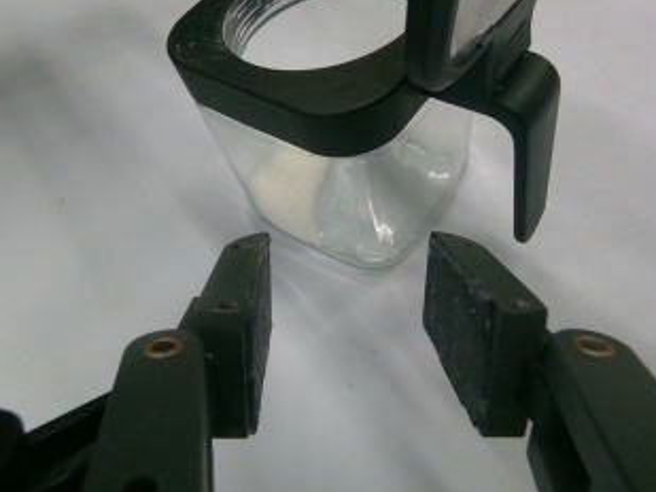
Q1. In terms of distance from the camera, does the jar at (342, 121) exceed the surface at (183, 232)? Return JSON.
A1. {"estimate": false}

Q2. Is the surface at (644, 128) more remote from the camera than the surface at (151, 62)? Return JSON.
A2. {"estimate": false}

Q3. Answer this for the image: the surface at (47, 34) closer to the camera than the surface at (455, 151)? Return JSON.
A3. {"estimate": false}

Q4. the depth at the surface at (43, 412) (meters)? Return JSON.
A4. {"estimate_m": 0.171}

